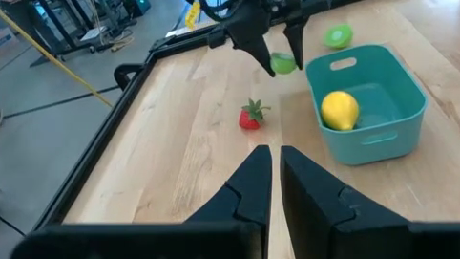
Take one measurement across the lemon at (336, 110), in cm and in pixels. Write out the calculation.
True size ≈ 4.3 cm
Edges: (320, 110), (359, 110)
Size in pixels = 359 - 320 = 39 px
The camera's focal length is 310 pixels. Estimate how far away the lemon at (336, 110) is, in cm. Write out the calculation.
Depth = focal length · true size / size in pixels = 310 · 4.3 / 39 = 34.2 cm
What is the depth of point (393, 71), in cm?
35.6
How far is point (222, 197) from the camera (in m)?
0.069
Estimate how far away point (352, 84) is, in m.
0.419
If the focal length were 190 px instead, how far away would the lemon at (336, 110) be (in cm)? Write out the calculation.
Depth = focal length · true size / size in pixels = 190 · 4.3 / 39 = 20.9 cm
